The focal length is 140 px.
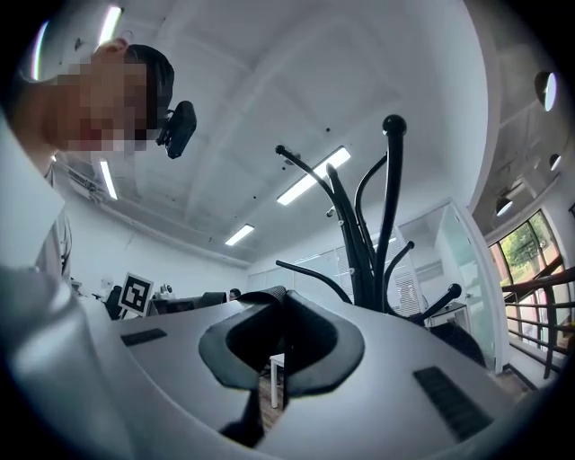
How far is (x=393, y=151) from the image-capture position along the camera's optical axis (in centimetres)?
9.7

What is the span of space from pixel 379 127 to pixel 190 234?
5432 mm

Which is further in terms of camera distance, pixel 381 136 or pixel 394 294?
pixel 381 136

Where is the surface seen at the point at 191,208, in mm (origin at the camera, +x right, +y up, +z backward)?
(-2857, 520, -3484)

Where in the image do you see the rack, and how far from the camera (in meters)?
(361, 242), 0.216 meters

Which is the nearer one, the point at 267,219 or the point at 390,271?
the point at 390,271

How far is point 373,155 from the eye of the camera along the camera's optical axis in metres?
2.118

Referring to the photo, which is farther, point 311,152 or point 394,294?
point 311,152

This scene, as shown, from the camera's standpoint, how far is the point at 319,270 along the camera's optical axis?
255.8 cm

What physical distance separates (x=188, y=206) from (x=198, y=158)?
171.5 cm

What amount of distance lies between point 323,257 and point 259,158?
230.9 cm

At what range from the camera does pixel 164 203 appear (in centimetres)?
326.1

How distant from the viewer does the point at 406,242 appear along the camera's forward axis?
5.346ft

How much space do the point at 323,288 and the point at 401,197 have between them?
210.6 centimetres

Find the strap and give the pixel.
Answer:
[269,297]

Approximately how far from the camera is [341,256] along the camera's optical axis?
2.335 m

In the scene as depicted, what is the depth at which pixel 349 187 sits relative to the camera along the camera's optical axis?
2.690 meters

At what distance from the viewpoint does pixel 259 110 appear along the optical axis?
1708 millimetres

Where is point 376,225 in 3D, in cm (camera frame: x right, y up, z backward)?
(150.5, 2.5, -208.7)
